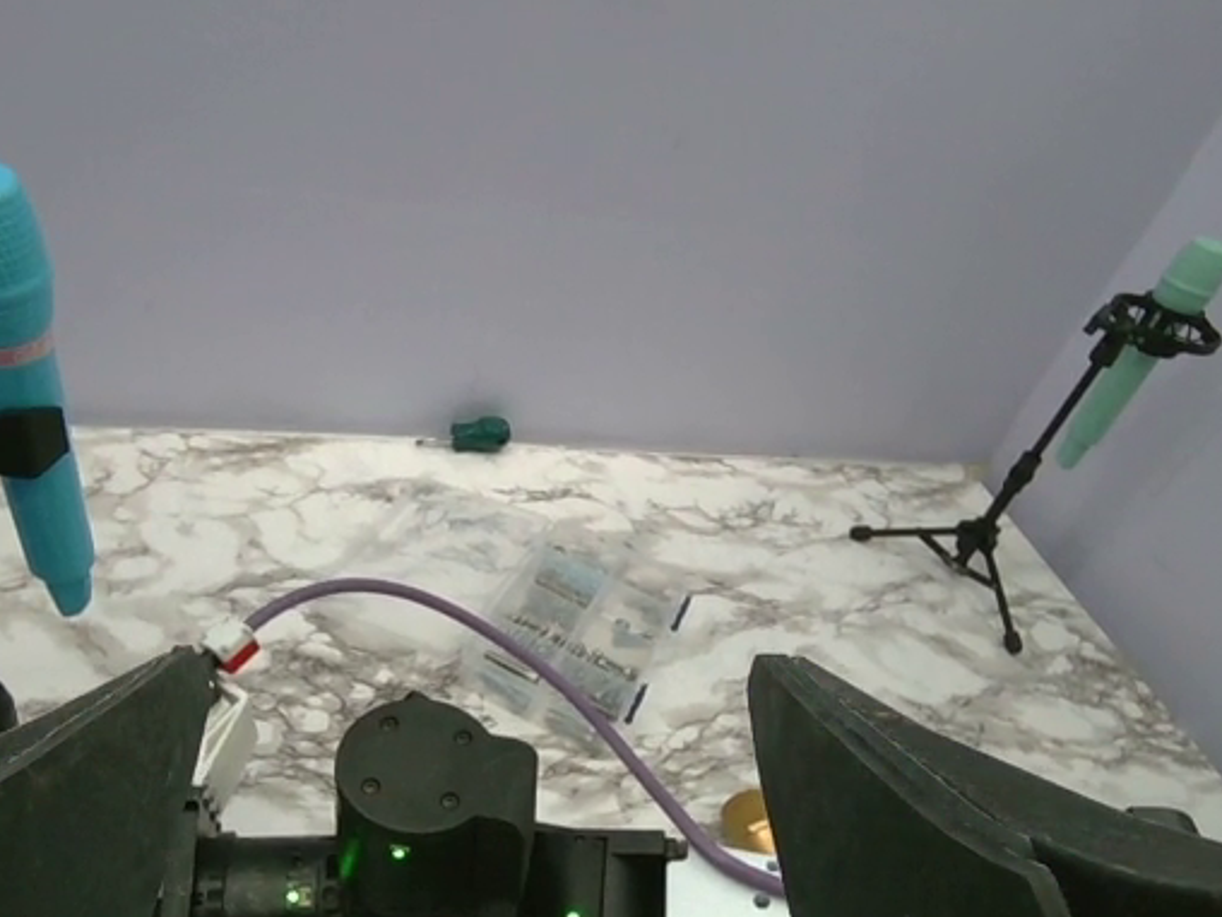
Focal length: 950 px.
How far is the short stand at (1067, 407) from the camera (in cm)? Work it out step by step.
Actual size ≈ 30.2 cm
Edges: (953, 566), (1149, 295)
Apparent size = √((1149 − 953)² + (566 − 295)²) = 334 px
Distance from the camera = focal length × actual size ÷ apparent size = 950 × 30.2 ÷ 334 = 85.9 cm
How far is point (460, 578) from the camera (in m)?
0.832
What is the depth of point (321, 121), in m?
0.741
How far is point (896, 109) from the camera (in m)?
0.830
